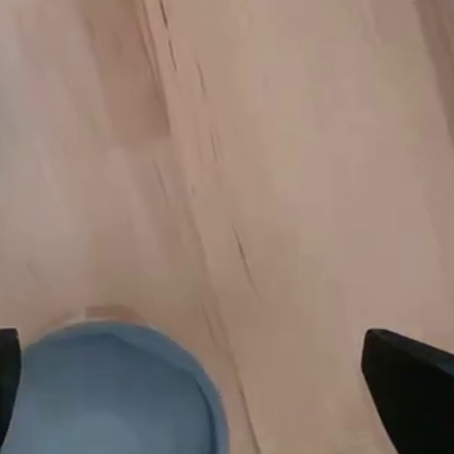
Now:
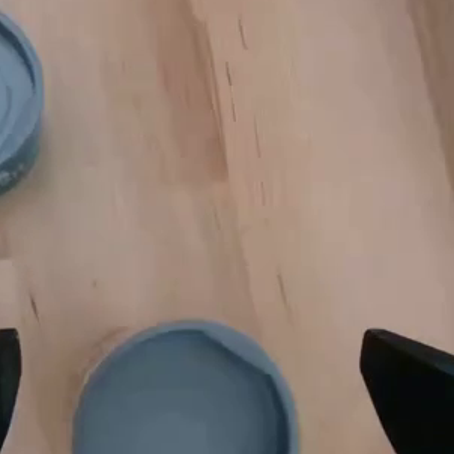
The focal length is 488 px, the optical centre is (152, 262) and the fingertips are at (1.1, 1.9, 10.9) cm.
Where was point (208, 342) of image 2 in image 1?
[117, 339]
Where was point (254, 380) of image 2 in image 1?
[179, 374]
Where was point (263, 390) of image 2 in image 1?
[188, 384]
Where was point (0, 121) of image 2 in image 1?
out of view
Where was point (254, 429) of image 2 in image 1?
[180, 426]
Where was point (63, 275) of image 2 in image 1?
out of view
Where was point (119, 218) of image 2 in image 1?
[50, 195]
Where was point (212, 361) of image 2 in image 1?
[132, 356]
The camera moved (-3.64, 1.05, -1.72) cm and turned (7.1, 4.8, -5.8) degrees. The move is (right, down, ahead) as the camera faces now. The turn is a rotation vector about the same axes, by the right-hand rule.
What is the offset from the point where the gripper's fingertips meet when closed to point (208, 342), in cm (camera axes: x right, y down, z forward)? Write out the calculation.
In image 1: (117, 339)
Lens distortion: small
Corrected for the turn = (117, 339) rotated by (-7.1, -4.8, 5.8) degrees = (63, 397)
Parallax in x = 63 - 208 = -145 px
Pixels from centre = 63 - 152 = -89 px
Depth = (focal length * move right - pixels from centre * move ahead) / parallax = (488 * (-3.64) - (-89) * (-1.72)) / (-145) = (-1776.32 - 153.08) / (-145) = -1929.4 / (-145) = 13.3 cm
Right of the camera = (x - centre x) * depth / focal length = (208 - 152) * 13.3 / 488 = 1.5 cm
Down from the camera = (y - centre y) * depth / focal length = (342 - 262) * 13.3 / 488 = 2.2 cm
Offset = (right, down, depth) - fingertips = (1.5, 2.2, 13.3) - (1.1, 1.9, 10.9) = (0.4, 0.3, 2.4) cm
Would the fingertips close on that exact spot? no
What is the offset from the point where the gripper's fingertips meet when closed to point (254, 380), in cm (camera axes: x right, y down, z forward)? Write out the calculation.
In image 1: (179, 374)
Lens distortion: small
Corrected for the turn = (179, 374) rotated by (-7.1, -4.8, 5.8) degrees = (123, 440)
Parallax in x = 123 - 254 = -131 px
Pixels from centre = 123 - 152 = -29 px
Depth = (focal length * move right - pixels from centre * move ahead) / parallax = (488 * (-3.64) - (-29) * (-1.72)) / (-131) = (-1776.32 - 49.88) / (-131) = -1826.2 / (-131) = 13.9 cm
Right of the camera = (x - centre x) * depth / focal length = (254 - 152) * 13.9 / 488 = 2.9 cm
Down from the camera = (y - centre y) * depth / focal length = (380 - 262) * 13.9 / 488 = 3.4 cm
Offset = (right, down, depth) - fingertips = (2.9, 3.4, 13.9) - (1.1, 1.9, 10.9) = (1.8, 1.5, 3.0) cm
Would the fingertips close on that exact spot? no
